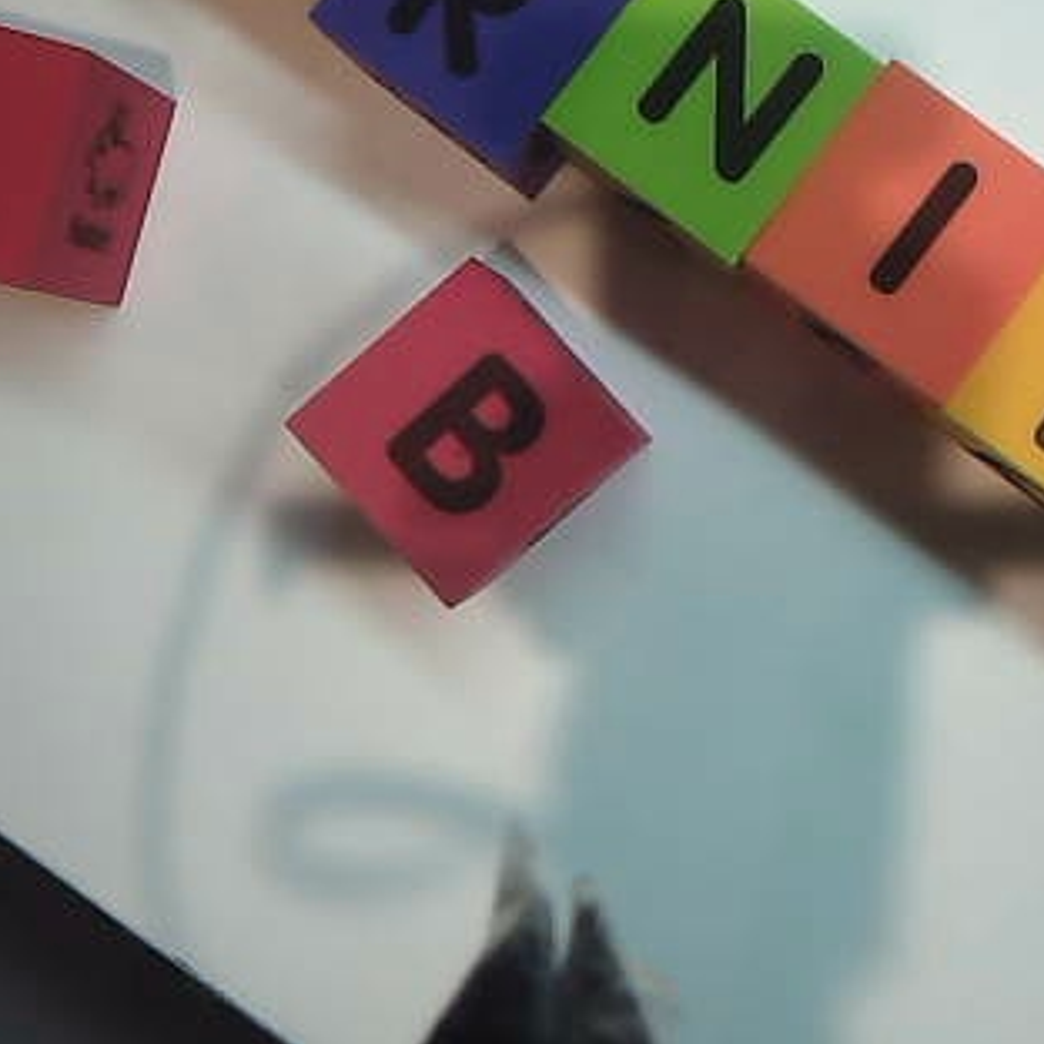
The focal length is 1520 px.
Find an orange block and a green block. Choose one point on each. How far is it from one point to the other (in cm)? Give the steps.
Orange block: at (921, 229), depth ≈ 30.3 cm
Green block: at (714, 138), depth ≈ 30.4 cm
Difference across the image ≈ 4.5 cm
Depth difference = 30.4 - 30.3 = 0.1 cm
Distance = sqrt(difference across the image^2 + depth difference^2) = sqrt(4.5^2 + 0.1^2) = 4.5 cm
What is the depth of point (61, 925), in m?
0.88
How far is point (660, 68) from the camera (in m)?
0.30
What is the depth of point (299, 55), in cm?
35.8
